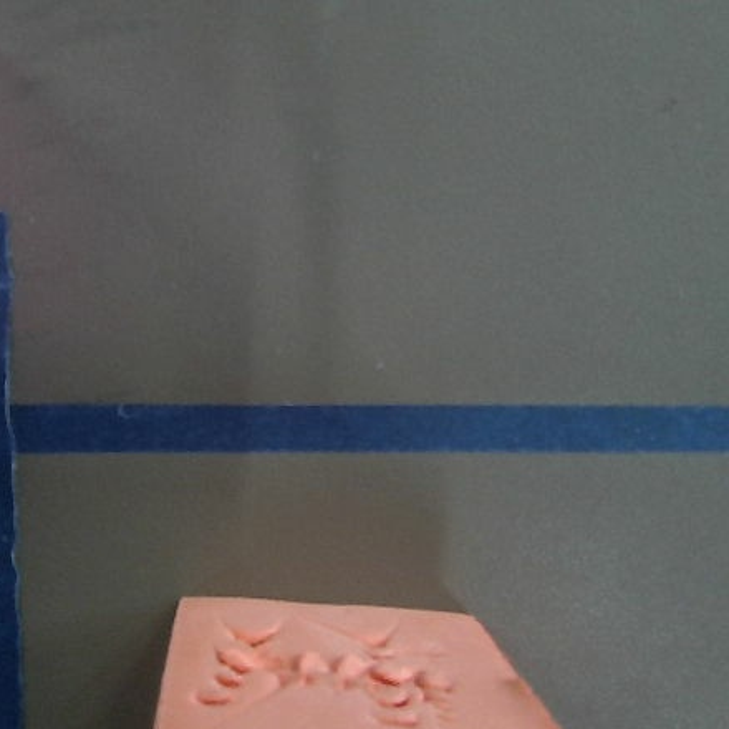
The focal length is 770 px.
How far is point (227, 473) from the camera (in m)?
0.155
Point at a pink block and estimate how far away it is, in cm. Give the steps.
Pixel: (307, 700)
Edge pixels: (161, 696), (535, 696)
Size in pixels = 535 - 161 = 374 px
Actual size ≈ 6.1 cm
Depth = focal length · actual size / size in pixels = 770 · 6.1 / 374 = 12.6 cm
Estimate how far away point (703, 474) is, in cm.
16.2
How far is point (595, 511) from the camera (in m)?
0.162
